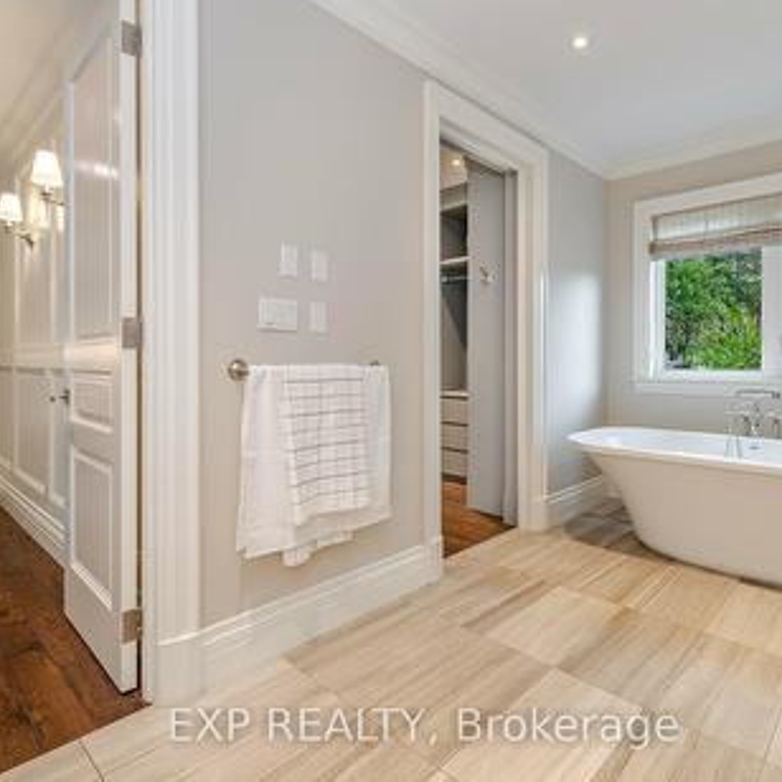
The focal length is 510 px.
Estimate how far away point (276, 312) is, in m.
1.761
